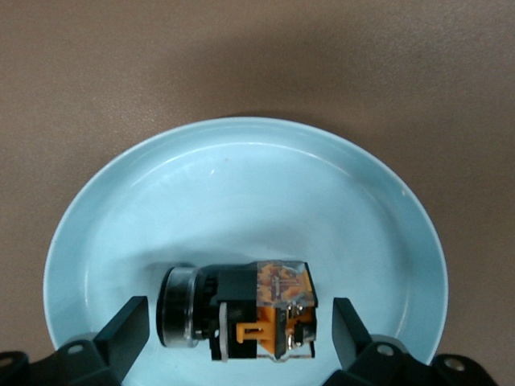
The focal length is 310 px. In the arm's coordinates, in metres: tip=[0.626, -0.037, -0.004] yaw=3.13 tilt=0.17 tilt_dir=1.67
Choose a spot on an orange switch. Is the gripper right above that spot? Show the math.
Orange switch: at (241, 310)
Going straight down, the gripper lands at: (240, 314)
Error right in the picture ≈ 0.003 m
Error up in the picture ≈ 0.025 m
Picture right, in the arm's axes = (cos(yaw), sin(yaw)) = (cos(3.13), sin(3.13)) = (-1.000, 0.012)
Picture up, in the arm's axes = (-sin(yaw), cos(yaw)) = (-0.012, -1.000)
Move = error right × picture right + error up × picture up = 0.003 × (-1.000, 0.012) + 0.025 × (-0.012, -1.000) = (-0.003, -0.025) m
Goal = tip + move = (0.626, -0.037) + (-0.003, -0.025) = (0.623, -0.062) m
Length of the move = √((-0.003)² + (-0.025)²) = 0.025 m
Lined up (within 0.02 m)? 0.025 ≥ 0.02, so no
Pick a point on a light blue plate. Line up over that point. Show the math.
Light blue plate: at (241, 176)
Going straight down, the gripper lands at: (240, 314)
Error right in the picture ≈ 0.004 m
Error up in the picture ≈ 0.075 m
Picture right, in the arm's axes = (cos(yaw), sin(yaw)) = (cos(3.13), sin(3.13)) = (-1.000, 0.012)
Picture up, in the arm's axes = (-sin(yaw), cos(yaw)) = (-0.012, -1.000)
Move = error right × picture right + error up × picture up = 0.004 × (-1.000, 0.012) + 0.075 × (-0.012, -1.000) = (-0.005, -0.075) m
Goal = tip + move = (0.626, -0.037) + (-0.005, -0.075) = (0.621, -0.112) m
Length of the move = √((-0.005)² + (-0.075)²) = 0.075 m
Lined up before the move (within 0.02 m)? 0.075 ≥ 0.02, so no
